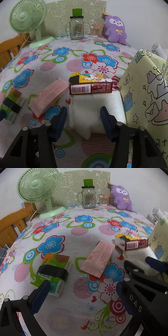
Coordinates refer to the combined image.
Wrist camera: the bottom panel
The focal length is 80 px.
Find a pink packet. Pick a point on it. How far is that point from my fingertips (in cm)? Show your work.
Where the fingertips would meet: pixel (82, 279), depth ~ 13.1 cm
Pink packet: pixel (98, 258), depth ~ 14.6 cm
Forward = object depth - fingertip depth = 14.6 - 13.1 = 1.5 cm
Right of the fingertips ~ 3.0 cm
Down from the fingertips ~ -3.4 cm
Total distance = sqrt(forward**2 + right**2 + down**2) = sqrt(1.5**2 + 3.0**2 + (-3.4)**2) = 4.8 cm
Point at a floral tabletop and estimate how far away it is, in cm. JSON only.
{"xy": [69, 303], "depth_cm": 10.7}
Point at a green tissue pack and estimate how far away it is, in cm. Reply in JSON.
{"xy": [53, 271], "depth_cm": 11.8}
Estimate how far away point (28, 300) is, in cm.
6.1
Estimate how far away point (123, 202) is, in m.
0.347
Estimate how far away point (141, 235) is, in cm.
20.5
